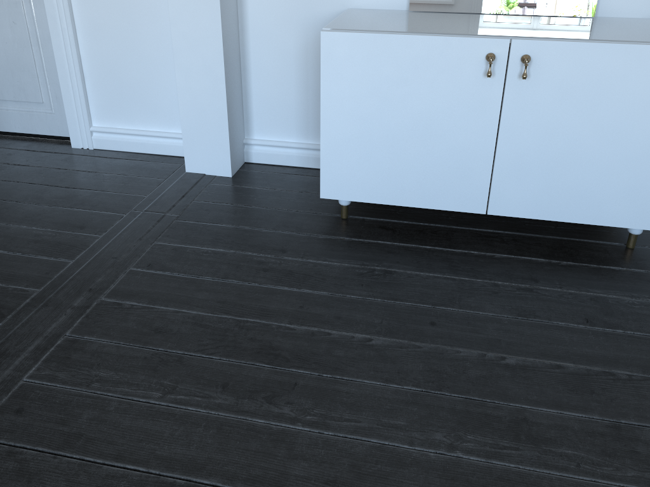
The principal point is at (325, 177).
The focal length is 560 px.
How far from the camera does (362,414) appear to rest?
4.30 feet

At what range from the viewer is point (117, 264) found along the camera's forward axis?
1.88 metres

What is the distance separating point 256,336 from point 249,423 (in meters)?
0.30

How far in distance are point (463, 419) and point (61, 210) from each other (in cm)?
172

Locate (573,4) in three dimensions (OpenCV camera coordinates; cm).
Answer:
(94, -65, 211)

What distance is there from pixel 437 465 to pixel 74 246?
1.43m

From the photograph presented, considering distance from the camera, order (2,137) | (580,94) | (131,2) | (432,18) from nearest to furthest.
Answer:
(580,94) → (131,2) → (2,137) → (432,18)

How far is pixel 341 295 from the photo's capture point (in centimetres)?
174

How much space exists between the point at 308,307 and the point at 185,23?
51.3 inches

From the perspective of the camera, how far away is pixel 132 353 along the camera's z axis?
4.89ft

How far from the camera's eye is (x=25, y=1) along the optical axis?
8.81ft

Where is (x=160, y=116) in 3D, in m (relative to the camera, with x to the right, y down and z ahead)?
(-0.80, -0.29, 2.72)

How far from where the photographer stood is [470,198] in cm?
196

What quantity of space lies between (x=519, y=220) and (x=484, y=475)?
1.20 m

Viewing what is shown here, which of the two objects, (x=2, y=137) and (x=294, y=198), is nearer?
(x=294, y=198)

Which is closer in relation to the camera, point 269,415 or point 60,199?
point 269,415

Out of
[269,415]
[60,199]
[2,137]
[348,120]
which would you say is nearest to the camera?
[269,415]

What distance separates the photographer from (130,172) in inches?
102

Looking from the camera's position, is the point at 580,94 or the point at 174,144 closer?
the point at 580,94

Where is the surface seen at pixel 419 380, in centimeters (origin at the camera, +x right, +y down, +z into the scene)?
(24, 51, 141)

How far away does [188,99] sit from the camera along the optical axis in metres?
2.43

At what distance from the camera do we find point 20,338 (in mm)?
1534

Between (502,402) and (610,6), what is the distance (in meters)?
1.57
